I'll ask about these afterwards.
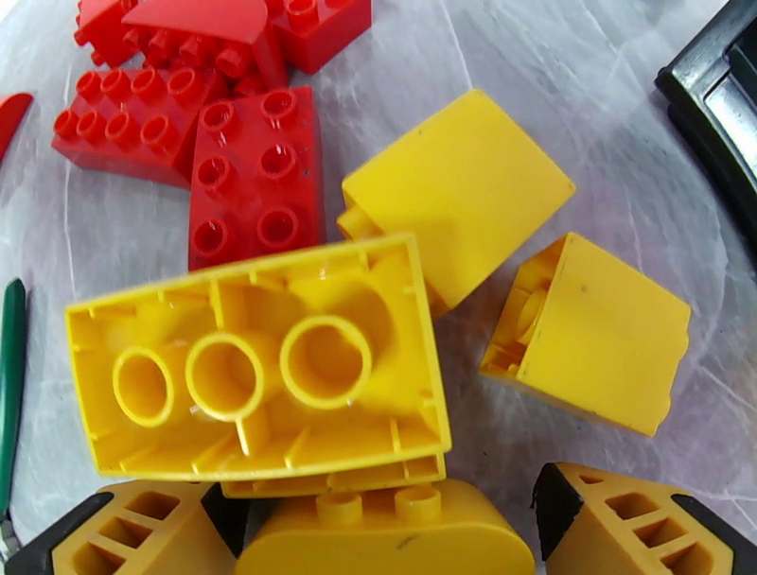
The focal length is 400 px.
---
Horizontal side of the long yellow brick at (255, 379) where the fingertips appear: right
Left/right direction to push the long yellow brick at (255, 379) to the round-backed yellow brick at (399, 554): right.
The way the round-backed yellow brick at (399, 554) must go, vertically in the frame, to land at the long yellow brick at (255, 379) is up.
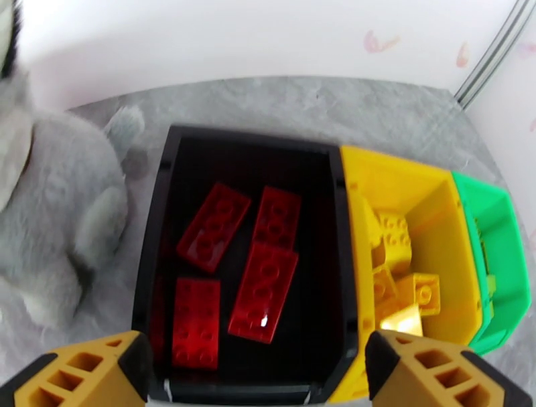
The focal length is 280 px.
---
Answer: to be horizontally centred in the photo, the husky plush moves right.
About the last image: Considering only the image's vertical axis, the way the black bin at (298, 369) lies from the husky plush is down.
